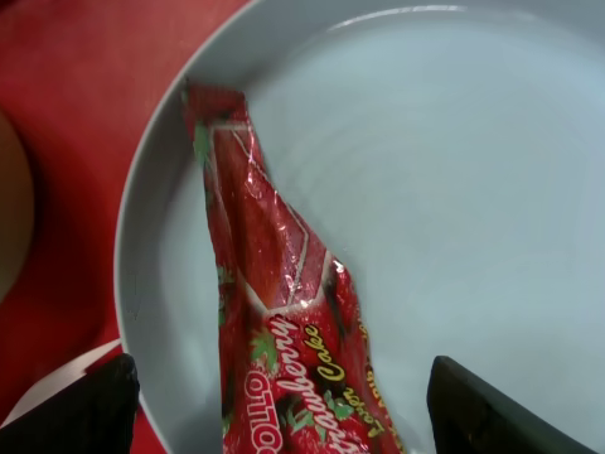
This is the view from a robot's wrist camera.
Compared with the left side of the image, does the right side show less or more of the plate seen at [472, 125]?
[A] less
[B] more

B

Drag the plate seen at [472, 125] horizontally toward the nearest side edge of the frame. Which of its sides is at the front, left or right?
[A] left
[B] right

B

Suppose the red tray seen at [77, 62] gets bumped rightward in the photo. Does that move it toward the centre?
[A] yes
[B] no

A

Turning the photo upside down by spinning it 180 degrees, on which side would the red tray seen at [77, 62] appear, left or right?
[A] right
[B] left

A

